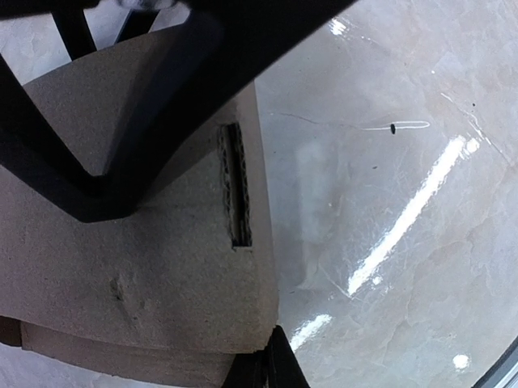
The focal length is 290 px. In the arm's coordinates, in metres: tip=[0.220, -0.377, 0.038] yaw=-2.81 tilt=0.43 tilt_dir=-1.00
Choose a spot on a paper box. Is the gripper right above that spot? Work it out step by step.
Paper box: pixel (162, 275)
Where the gripper would land: (269, 304)
Gap right in the picture: about -0.024 m
Gap up in the picture: about 0.031 m
Picture right, in the arm's axes = (cos(yaw), sin(yaw)) = (cos(-2.81), sin(-2.81)) = (-0.946, -0.326)
Picture up, in the arm's axes = (-sin(yaw), cos(yaw)) = (0.326, -0.946)
Move = gap right * picture right + gap up * picture up = -0.024 * (-0.946, -0.326) + 0.031 * (0.326, -0.946) = (0.033, -0.022) m
Target = tip + move = (0.220, -0.377) + (0.033, -0.022) = (0.253, -0.399) m
Length of the move = sqrt(0.033^2 + (-0.022)^2) = 0.040 m
Lined up (within 0.02 m)? 0.040 >= 0.02, so no
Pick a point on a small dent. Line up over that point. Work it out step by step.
Small dent: pixel (118, 288)
Where the gripper would land: (269, 304)
Gap right in the picture: about -0.039 m
Gap up in the picture: about 0.025 m
Picture right, in the arm's axes = (cos(yaw), sin(yaw)) = (cos(-2.81), sin(-2.81)) = (-0.946, -0.326)
Picture up, in the arm's axes = (-sin(yaw), cos(yaw)) = (0.326, -0.946)
Move = gap right * picture right + gap up * picture up = -0.039 * (-0.946, -0.326) + 0.025 * (0.326, -0.946) = (0.045, -0.011) m
Target = tip + move = (0.220, -0.377) + (0.045, -0.011) = (0.265, -0.388) m
Length of the move = sqrt(0.045^2 + (-0.011)^2) = 0.046 m
Lined up to begin with (within 0.02 m)? 0.046 >= 0.02, so no
